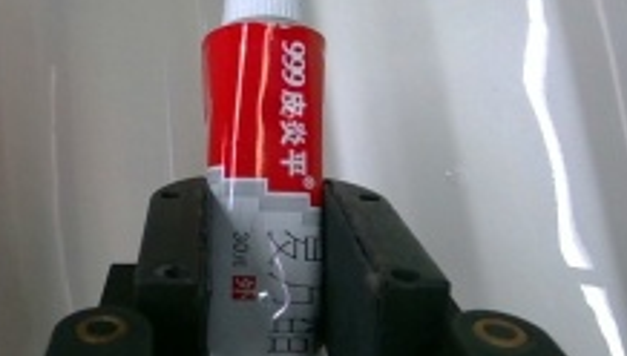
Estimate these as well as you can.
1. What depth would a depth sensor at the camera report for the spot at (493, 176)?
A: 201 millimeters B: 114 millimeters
A
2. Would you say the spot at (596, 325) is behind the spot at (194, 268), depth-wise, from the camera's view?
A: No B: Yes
B
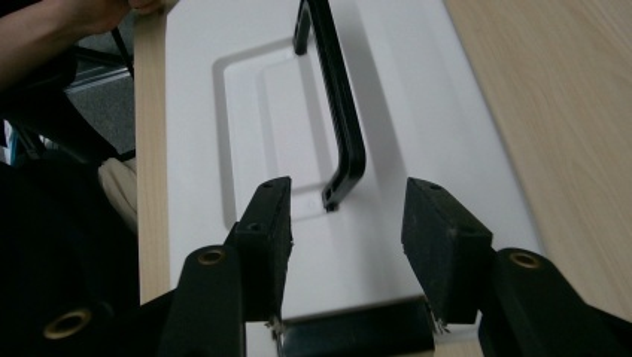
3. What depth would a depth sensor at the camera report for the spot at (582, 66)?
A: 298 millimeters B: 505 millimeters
A
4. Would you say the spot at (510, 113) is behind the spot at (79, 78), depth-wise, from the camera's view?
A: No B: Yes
A
